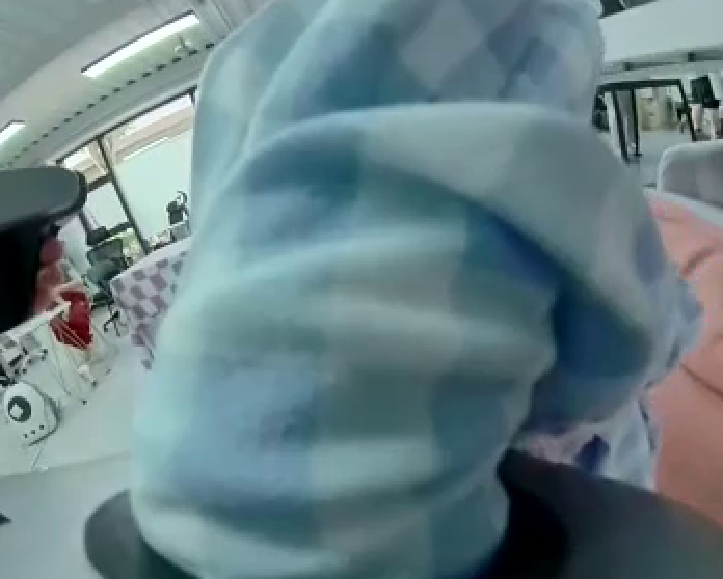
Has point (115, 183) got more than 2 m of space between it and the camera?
Yes.

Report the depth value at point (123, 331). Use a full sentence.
Point (123, 331) is at a depth of 2.61 m.

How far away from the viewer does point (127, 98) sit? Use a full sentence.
The estimated depth of point (127, 98) from the camera is 3.07 m.

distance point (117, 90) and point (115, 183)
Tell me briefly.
Straight-line distance, point (117, 90) to point (115, 183): 1.34 m.

